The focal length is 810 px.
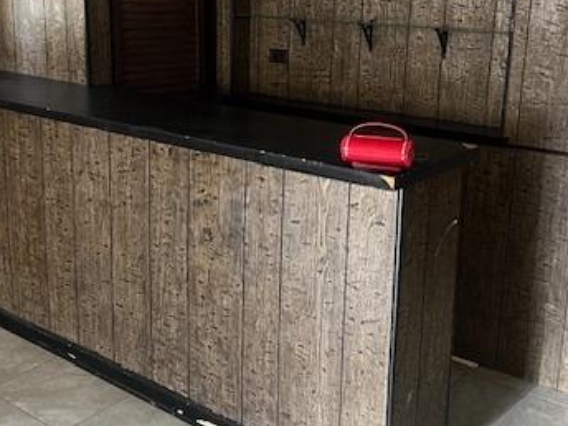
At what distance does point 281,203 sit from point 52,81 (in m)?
1.59

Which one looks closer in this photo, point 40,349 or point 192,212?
point 192,212

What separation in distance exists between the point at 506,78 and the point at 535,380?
1.21m

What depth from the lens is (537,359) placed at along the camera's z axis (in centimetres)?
329

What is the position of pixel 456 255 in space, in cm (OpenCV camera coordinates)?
(55, 13, 262)

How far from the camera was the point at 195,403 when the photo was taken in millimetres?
2982

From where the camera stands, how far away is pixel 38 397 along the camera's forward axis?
3.14 metres

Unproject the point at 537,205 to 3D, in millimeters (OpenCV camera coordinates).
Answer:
(972, -30, 3142)

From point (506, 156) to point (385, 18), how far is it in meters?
0.79

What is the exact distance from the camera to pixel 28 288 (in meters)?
3.49

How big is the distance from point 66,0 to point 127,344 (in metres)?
1.49

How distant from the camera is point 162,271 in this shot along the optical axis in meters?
2.94

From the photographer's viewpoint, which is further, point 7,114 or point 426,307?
point 7,114

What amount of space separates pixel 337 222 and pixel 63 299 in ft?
4.80

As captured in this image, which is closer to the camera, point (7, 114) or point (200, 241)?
point (200, 241)

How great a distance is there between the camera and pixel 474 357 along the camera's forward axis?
11.4ft

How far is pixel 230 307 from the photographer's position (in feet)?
9.06

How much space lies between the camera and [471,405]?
10.4ft

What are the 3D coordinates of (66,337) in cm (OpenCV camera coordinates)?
(-90, 51, 339)

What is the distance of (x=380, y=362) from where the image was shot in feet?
7.98

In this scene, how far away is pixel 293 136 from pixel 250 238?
368 mm
